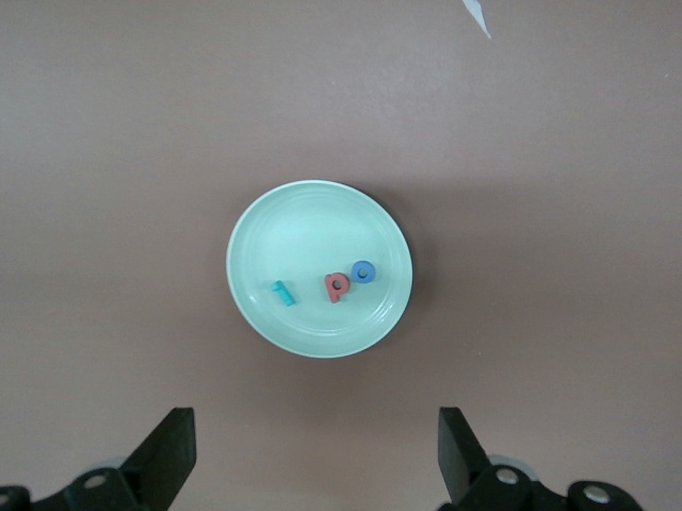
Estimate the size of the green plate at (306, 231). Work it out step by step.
Actual span ~ 19.9 cm
Opposite edges: (227, 269), (411, 269)
Span in the image = 411 - 227 = 184 px
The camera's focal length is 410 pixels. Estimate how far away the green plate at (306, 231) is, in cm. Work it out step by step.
Depth = focal length * actual span / span in the image = 410 * 19.9 / 184 = 44.3 cm
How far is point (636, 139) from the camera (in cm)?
38.3
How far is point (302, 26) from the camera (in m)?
0.391
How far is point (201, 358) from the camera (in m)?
0.517
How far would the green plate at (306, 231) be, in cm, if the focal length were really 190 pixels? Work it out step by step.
Depth = focal length * actual span / span in the image = 190 * 19.9 / 184 = 20.5 cm
